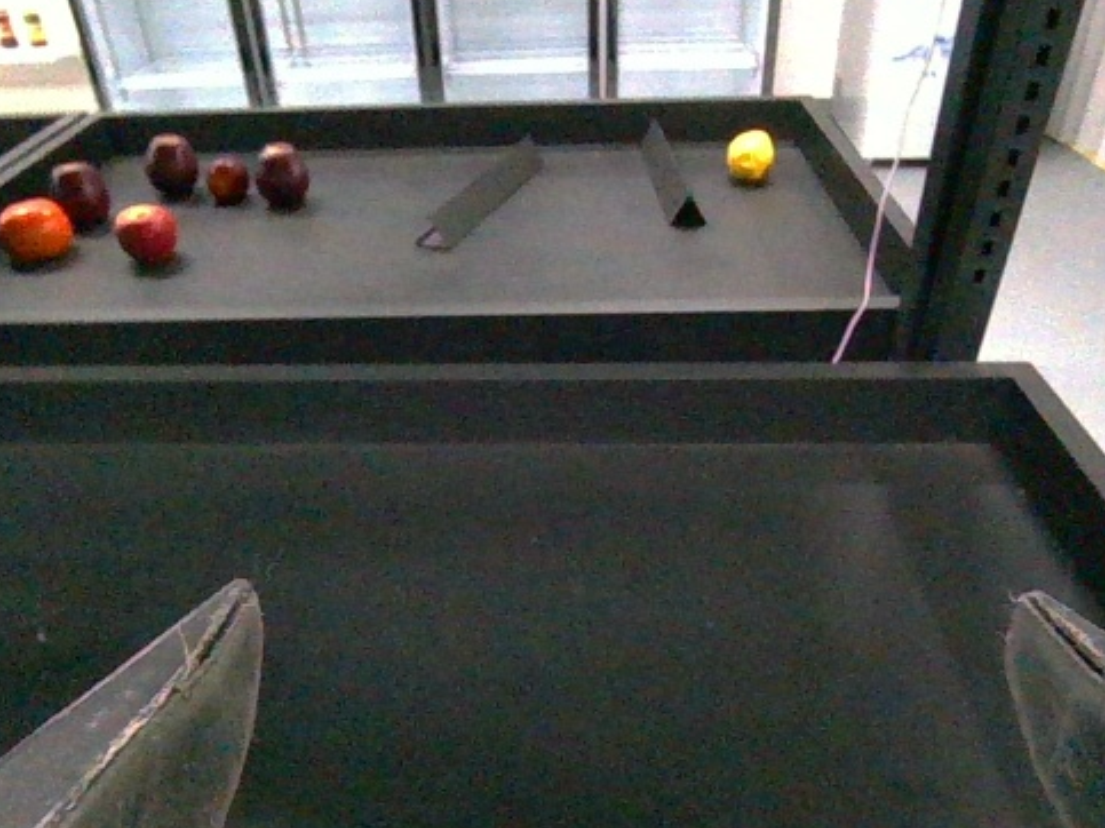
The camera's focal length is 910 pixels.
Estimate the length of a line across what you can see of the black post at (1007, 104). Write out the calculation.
Actual size ~ 7.5 cm
Opposite edges: (946, 86), (1047, 117)
Apparent size = sqrt((1047 - 946)**2 + (117 - 86)**2) = 106 px
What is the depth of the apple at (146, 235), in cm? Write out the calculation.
Actual size ~ 7.4 cm
Opposite edges: (146, 204), (146, 266)
Apparent size = 266 - 204 = 62 px
Depth = focal length * actual size / apparent size = 910 * 7.4 / 62 = 108.6 cm
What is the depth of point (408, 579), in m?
0.666
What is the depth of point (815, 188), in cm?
129.3
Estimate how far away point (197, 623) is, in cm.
8.9
